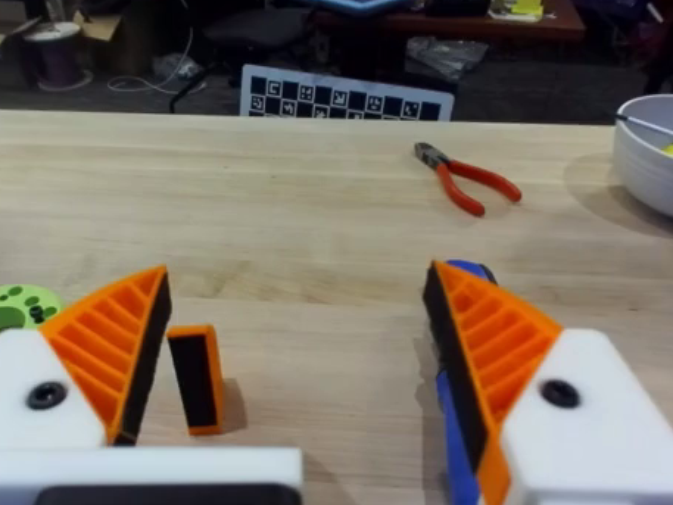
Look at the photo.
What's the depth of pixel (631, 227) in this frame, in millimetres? 497 millimetres
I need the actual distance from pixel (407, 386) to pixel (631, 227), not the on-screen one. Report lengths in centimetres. 28.1 centimetres
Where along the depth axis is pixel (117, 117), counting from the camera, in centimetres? 62.8 centimetres
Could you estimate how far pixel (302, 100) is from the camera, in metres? 1.586 metres
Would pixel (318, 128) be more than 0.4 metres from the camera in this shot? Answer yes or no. yes
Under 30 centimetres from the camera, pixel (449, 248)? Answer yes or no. no
